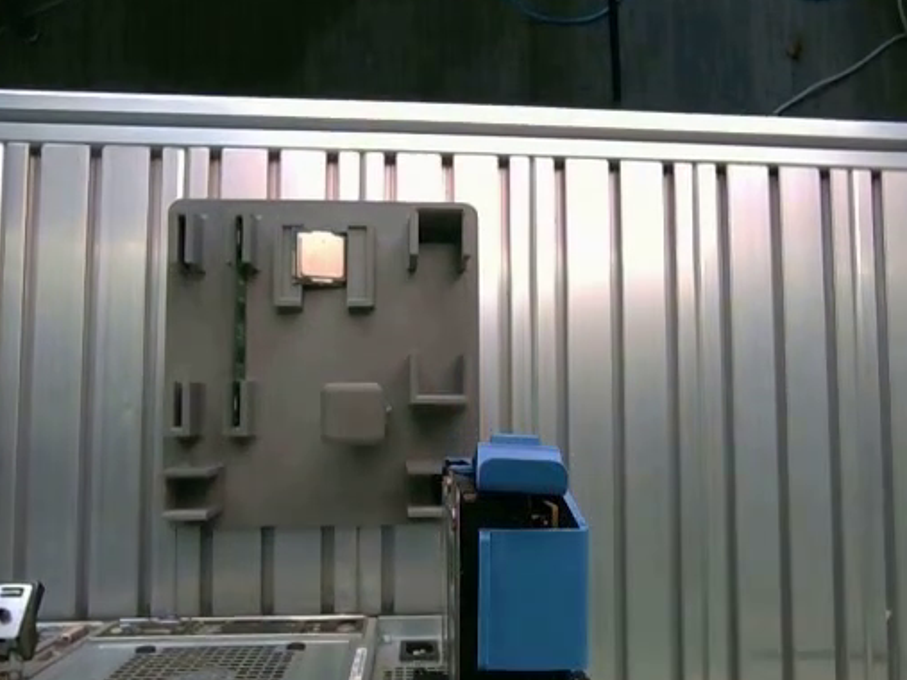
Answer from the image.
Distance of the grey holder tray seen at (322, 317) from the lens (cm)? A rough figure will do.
47
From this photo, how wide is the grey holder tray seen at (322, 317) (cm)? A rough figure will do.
20
